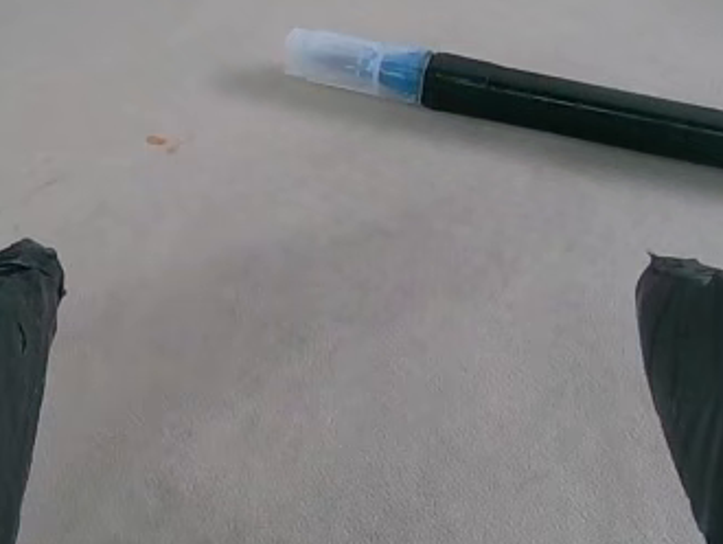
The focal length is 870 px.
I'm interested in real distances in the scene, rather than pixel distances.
### How far are point (14, 227) and point (75, 38) from each other? Use a full sentence.
The direct distance between point (14, 227) and point (75, 38) works out to 6.7 centimeters.

### What distance is point (454, 308) from the camera at? Use a full sentence.
The camera's distance to point (454, 308) comes out to 15.7 centimeters.

### Tell me how far into the scene point (257, 279) sits, measured from the camera. Use a full sentence.
The image puts point (257, 279) at a depth of 15.8 centimeters.

### does the camera sit more than 10 centimeters from point (224, 347)
Reply YES or NO.
YES

### How far is point (75, 38) from where the picture was taken? Use a full sentence.
In camera coordinates, point (75, 38) has a depth of 20.8 centimeters.

### Checking: how far is point (211, 200) from my camera right now? Use a full sentence.
From the look of it, point (211, 200) is 17.2 centimeters from the camera.

